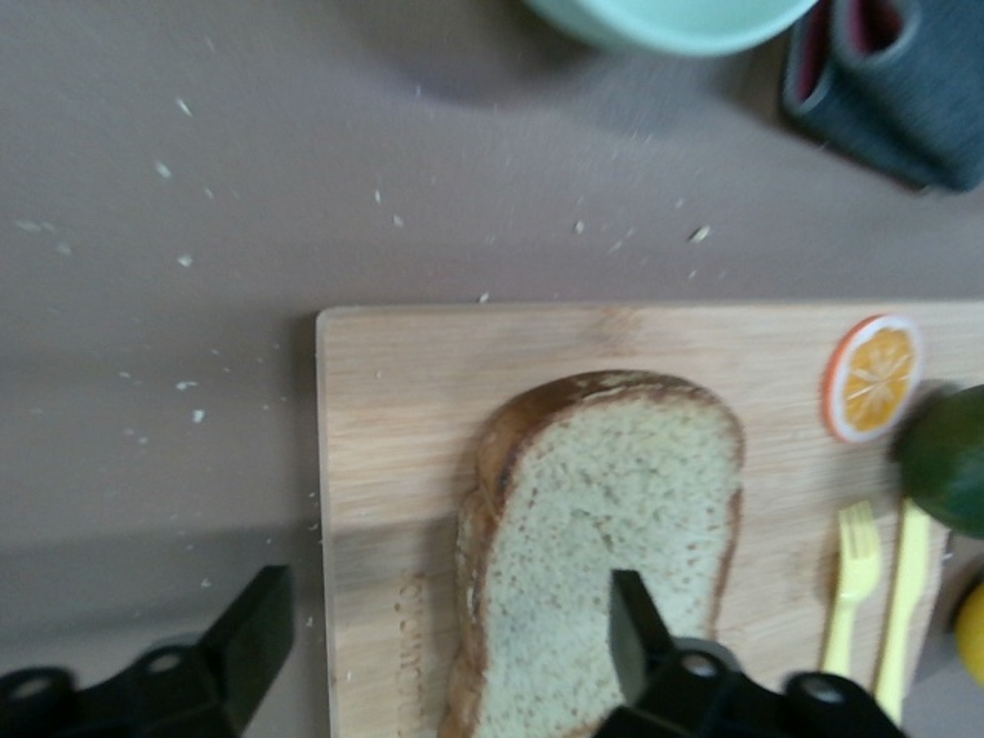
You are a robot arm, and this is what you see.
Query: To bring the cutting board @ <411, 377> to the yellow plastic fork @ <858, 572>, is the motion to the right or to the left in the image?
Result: Right
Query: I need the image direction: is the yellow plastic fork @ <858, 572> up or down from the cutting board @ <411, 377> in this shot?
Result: Down
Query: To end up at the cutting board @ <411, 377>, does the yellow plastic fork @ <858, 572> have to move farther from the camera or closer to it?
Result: Closer
